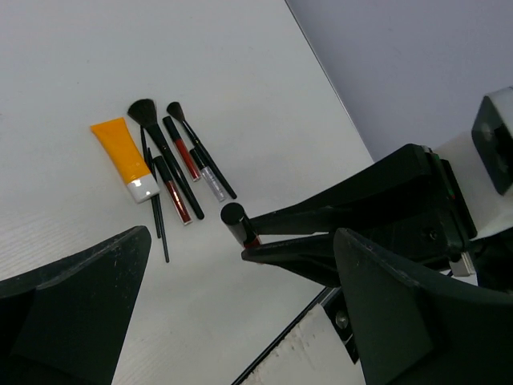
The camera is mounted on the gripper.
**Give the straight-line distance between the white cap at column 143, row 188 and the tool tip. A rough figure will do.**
The white cap at column 143, row 188 is 29 cm away.

